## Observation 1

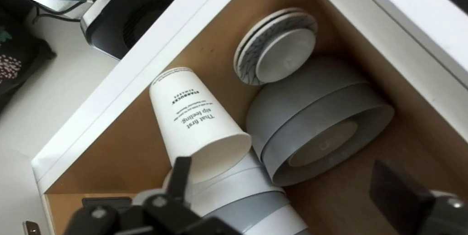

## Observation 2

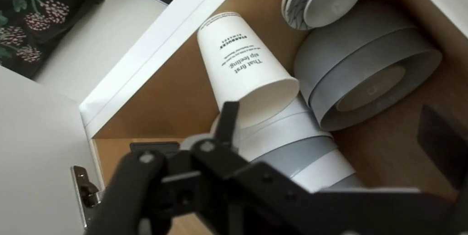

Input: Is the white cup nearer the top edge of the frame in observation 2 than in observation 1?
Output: yes
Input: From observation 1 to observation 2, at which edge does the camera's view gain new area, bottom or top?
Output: bottom
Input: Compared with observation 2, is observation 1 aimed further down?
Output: no
